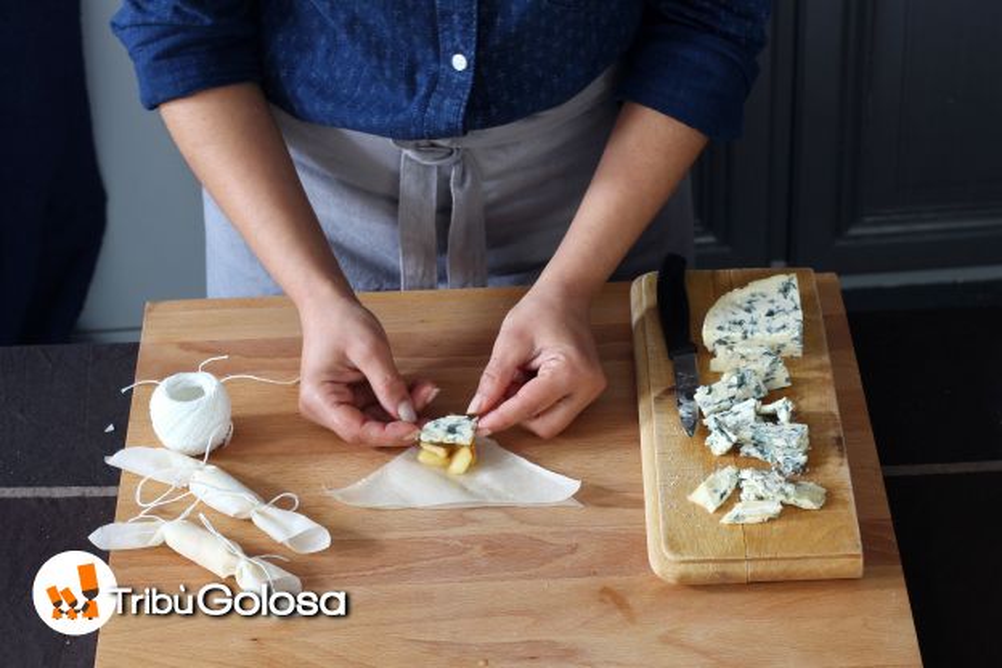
the blue cheese wedge at (758, 317) → the apron waist tie at (424, 217) length: 32 cm
Distance (the rice paper wrapper at (463, 488), the ball of kitchen twine at (191, 413)): 21 cm
the blue cheese wedge at (758, 317) observed depth: 173 cm
depth to the rice paper wrapper at (463, 488): 162 cm
